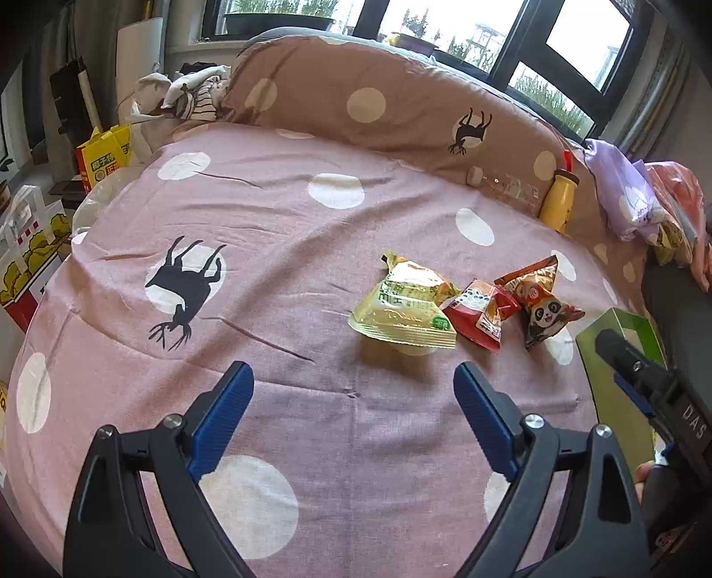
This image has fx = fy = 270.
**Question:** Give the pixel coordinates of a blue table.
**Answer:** I'd need a view that shows the blue table, and this one doesn't.

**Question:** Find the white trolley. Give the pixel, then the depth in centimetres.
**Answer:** I'd need a view that shows the white trolley, and this one doesn't.

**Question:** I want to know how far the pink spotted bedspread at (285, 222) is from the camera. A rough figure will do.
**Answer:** Close to 26 centimeters.

